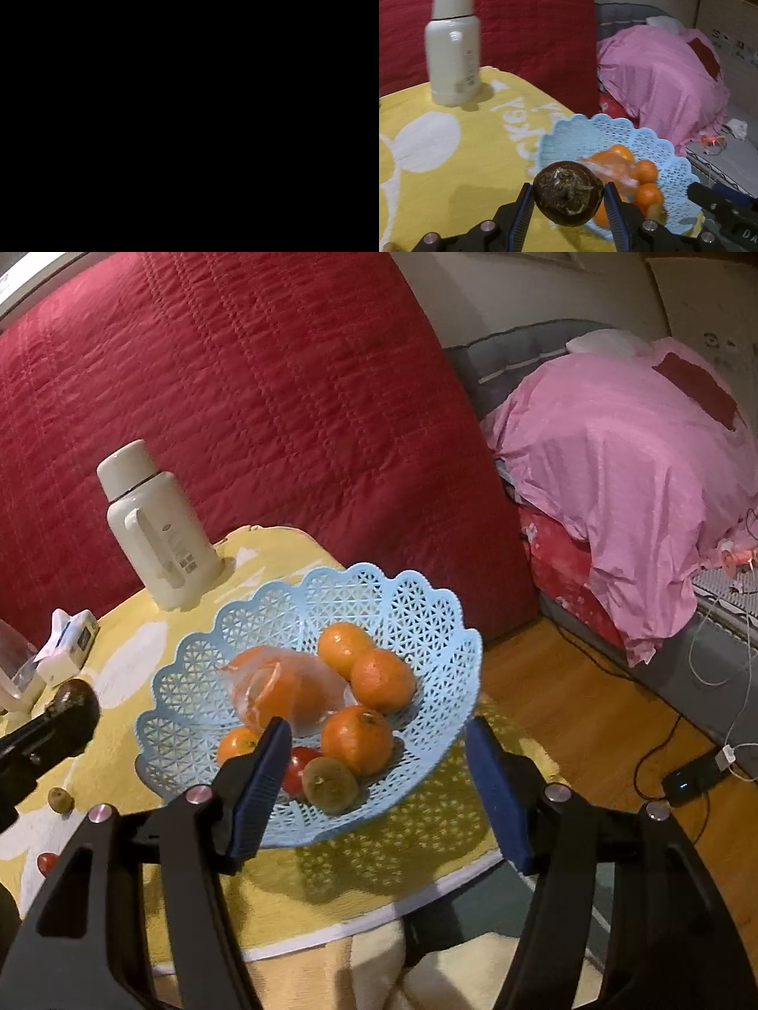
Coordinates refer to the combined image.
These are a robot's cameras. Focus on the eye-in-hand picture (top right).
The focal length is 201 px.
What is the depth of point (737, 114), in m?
1.598
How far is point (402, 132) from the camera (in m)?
0.271
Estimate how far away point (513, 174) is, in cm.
25.9
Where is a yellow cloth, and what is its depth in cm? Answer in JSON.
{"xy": [418, 182], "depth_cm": 21.1}
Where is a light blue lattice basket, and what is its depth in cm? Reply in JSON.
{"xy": [652, 149], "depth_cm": 30.0}
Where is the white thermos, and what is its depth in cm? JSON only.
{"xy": [454, 45], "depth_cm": 28.0}
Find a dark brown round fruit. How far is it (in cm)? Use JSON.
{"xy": [568, 193], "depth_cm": 10.9}
